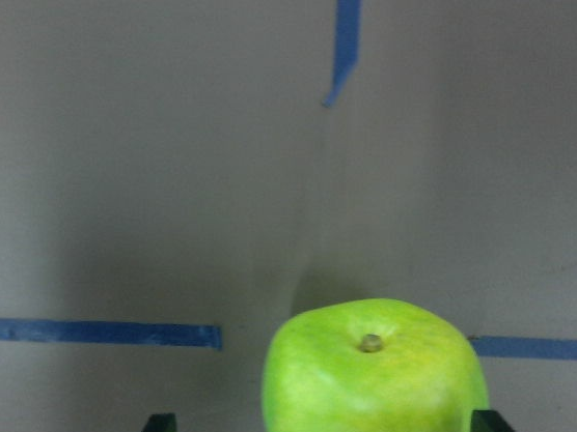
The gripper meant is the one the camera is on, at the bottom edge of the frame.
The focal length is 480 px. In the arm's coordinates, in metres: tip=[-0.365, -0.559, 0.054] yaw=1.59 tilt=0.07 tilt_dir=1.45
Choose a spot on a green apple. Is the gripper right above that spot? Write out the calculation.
Green apple: at (374, 387)
Going straight down, the gripper lands at: (320, 422)
Error right in the picture: about 0.015 m
Error up in the picture: about 0.016 m
Picture right, in the arm's axes = (cos(yaw), sin(yaw)) = (cos(1.59), sin(1.59)) = (-0.019, 1.000)
Picture up, in the arm's axes = (-sin(yaw), cos(yaw)) = (-1.000, -0.019)
Move = error right * picture right + error up * picture up = 0.015 * (-0.019, 1.000) + 0.016 * (-1.000, -0.019) = (-0.016, 0.015) m
Goal = tip + move = (-0.365, -0.559) + (-0.016, 0.015) = (-0.381, -0.544) m
Distance to move = sqrt((-0.016)^2 + 0.015^2) = 0.022 m
Lined up (within 0.02 m)? 0.022 >= 0.02, so no
